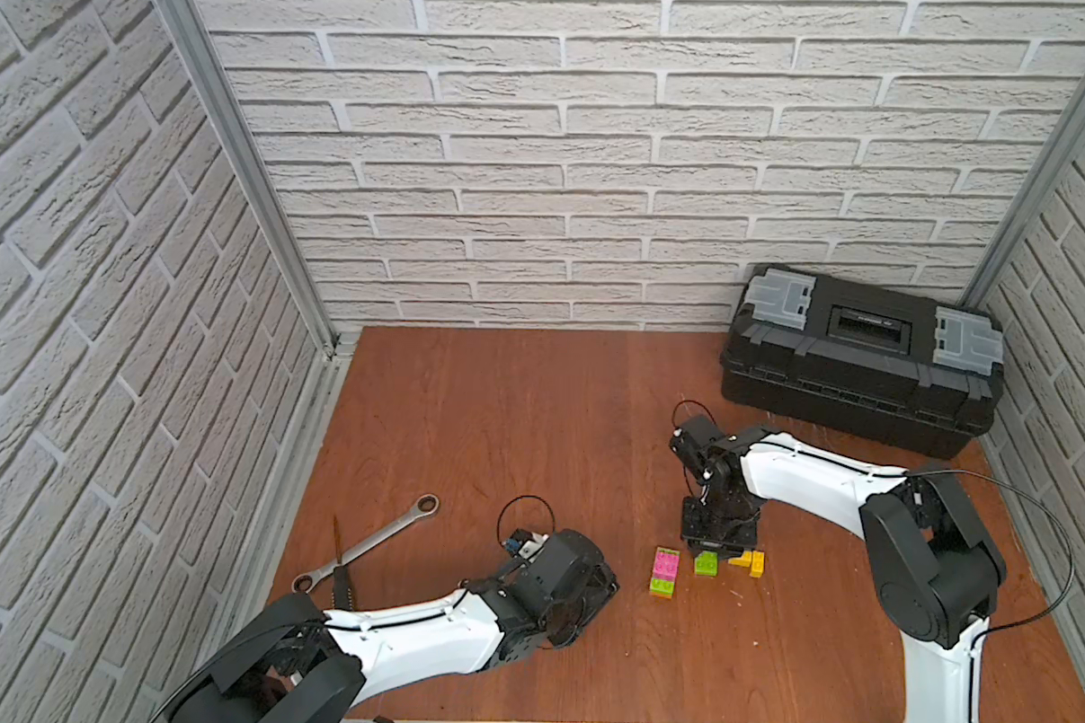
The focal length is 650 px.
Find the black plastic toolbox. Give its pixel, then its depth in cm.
(893, 368), 96.6 cm
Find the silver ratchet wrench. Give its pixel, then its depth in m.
(426, 507), 0.992 m
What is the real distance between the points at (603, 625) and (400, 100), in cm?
78.7
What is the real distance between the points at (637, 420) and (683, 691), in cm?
44.6
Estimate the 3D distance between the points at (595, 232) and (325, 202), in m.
0.436
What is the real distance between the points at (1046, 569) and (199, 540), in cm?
123.5
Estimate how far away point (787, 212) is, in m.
1.065
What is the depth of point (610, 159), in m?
0.988
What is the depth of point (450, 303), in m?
1.206
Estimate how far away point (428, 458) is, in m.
1.066
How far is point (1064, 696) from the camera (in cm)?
84.2
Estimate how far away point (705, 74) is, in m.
0.889
